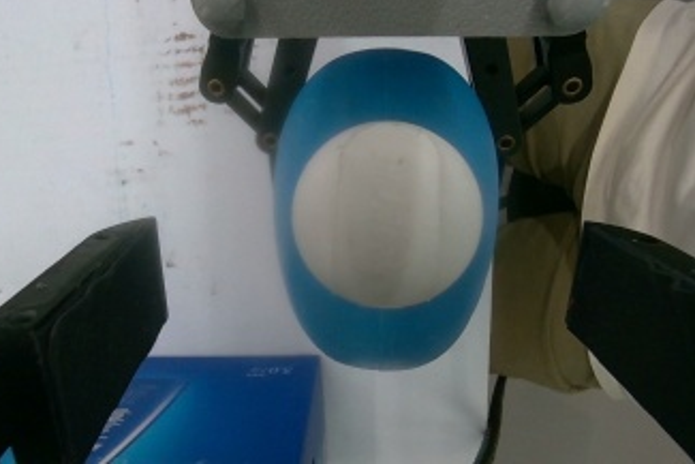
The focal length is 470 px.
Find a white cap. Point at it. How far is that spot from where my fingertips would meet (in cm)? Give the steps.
Where the fingertips would meet: pixel (358, 238), depth ≈ 11.4 cm
White cap: pixel (388, 212), depth ≈ 7.6 cm
Forward = object depth − fingertip depth = 7.6 − 11.4 = -3.8 cm
Right of the fingertips ≈ 0.2 cm
Down from the fingertips ≈ -0.7 cm
Straight-line distance = √(forward² + right² + down²) = √((-3.8)² + 0.2² + (-0.7)²) = 3.9 cm
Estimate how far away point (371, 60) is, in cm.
9.8
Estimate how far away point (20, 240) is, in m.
0.385
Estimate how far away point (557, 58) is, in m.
0.121
